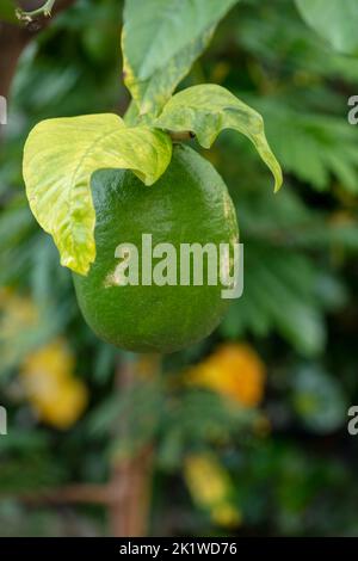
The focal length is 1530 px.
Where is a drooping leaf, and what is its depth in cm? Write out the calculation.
Position in the image: (74, 170)
Edge pixels: (42, 227), (123, 123)
Size in the image = √((123 - 42)² + (227 - 123)²) = 132 px
Physical size ≈ 4.6 cm
Depth = focal length · physical size / size in the image = 1530 · 4.6 / 132 = 53.3 cm
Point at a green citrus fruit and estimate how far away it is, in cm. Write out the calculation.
Position in the image: (165, 221)
Edge pixels: (134, 350), (181, 147)
Size in the image = √((181 - 134)² + (350 - 147)²) = 208 px
Physical size ≈ 7.9 cm
Depth = focal length · physical size / size in the image = 1530 · 7.9 / 208 = 58.1 cm
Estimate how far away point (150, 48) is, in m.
0.606
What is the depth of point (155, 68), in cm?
60.0
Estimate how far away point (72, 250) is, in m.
0.527
